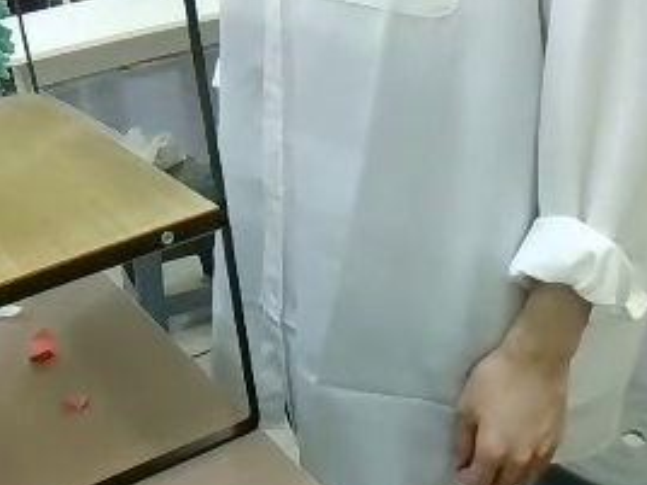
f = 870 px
**Question:** Depth of the point at (503, 310) from the viewer in mm?
**Answer:** 608 millimeters

**Question:** From the camera, how far is the point at (44, 201) in mm?
**Answer:** 544 millimeters

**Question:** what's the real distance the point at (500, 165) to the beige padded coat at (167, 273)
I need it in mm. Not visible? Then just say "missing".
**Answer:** missing

